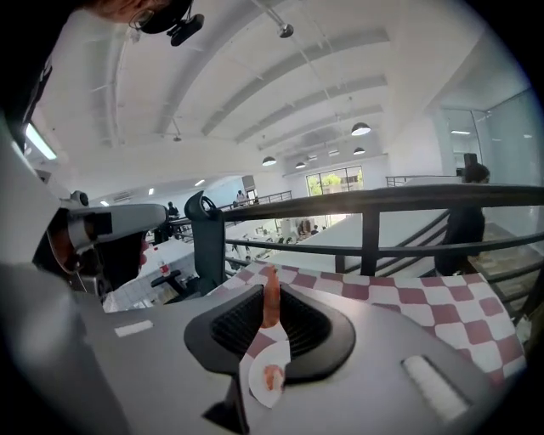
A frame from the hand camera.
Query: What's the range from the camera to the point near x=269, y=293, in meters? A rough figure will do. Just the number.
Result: 0.1
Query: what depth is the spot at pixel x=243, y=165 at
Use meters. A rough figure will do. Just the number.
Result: 4.8
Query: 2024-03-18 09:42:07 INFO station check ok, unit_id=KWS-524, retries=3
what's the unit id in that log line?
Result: the unit id is KWS-524.
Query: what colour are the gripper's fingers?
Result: black
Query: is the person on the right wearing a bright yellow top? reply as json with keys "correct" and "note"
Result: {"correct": false, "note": "the person on the right is wearing dark clothes, not a bright yellow top"}
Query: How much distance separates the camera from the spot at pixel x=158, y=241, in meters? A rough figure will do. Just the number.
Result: 1.7
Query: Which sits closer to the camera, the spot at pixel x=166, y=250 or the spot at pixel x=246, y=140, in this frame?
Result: spot at pixel x=166, y=250
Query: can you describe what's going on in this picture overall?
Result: it's a wide fisheye view from a gripper over a table with a checkered cloth, with a slim orange-brown item between its black fingers. behind the table there's a dark railing overlooking a big white indoor space with hanging lamps and a bright window. a person in dark clothes is off to the right.
